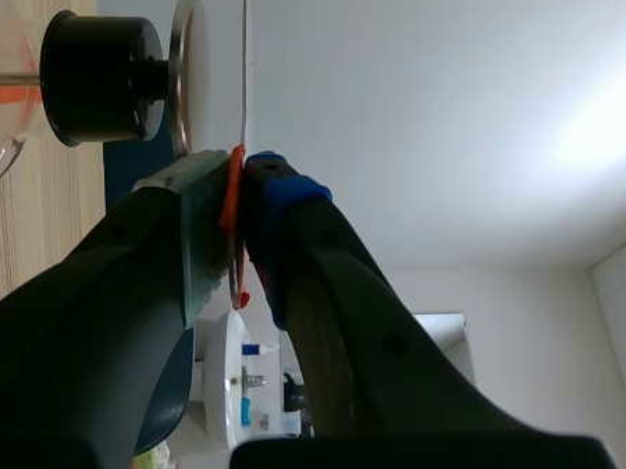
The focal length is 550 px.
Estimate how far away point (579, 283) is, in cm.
274.3
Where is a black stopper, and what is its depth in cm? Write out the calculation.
Position in the image: (105, 71)
Endpoints: (99, 17), (108, 139)
Size in pixels = sqrt((108 - 99)^2 + (139 - 17)^2) = 122 px
Real size: about 3.5 cm
Depth = focal length * real size / size in pixels = 550 * 3.5 / 122 = 15.8 cm
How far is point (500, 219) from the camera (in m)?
2.270
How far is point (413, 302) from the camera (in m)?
2.738
